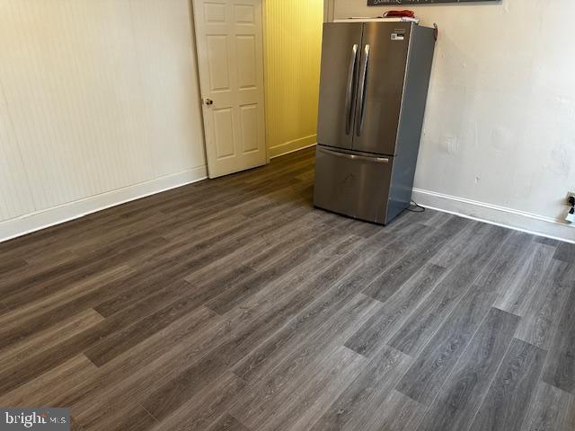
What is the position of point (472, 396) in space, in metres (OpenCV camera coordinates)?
(0.88, 0.87, 1.86)

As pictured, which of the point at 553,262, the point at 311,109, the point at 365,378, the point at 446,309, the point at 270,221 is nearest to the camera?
the point at 365,378

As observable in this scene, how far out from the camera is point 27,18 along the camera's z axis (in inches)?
117

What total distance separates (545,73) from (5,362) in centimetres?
413

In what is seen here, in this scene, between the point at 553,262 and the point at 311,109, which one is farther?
the point at 311,109

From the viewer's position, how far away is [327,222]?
3.63m

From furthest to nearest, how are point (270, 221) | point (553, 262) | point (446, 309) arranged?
point (270, 221)
point (553, 262)
point (446, 309)

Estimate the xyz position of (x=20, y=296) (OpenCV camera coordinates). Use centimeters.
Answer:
(-176, 54, 255)

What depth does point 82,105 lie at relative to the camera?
3457 mm

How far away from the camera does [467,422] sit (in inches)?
68.1

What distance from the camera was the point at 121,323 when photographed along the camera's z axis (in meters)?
2.31

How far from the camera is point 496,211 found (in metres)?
3.56

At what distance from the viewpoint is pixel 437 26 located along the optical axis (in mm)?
3426

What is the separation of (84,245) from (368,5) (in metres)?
3.40

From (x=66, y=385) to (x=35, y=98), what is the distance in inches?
94.6

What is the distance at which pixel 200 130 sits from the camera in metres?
4.50

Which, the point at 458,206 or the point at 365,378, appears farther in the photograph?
the point at 458,206

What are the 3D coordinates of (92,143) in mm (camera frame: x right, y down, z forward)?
(-1814, -672, 3600)

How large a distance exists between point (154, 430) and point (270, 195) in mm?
2852

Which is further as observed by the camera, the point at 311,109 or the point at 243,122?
the point at 311,109

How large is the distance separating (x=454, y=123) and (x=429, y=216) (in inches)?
35.3

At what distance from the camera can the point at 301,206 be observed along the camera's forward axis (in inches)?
156

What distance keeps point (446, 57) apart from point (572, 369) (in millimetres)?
2641
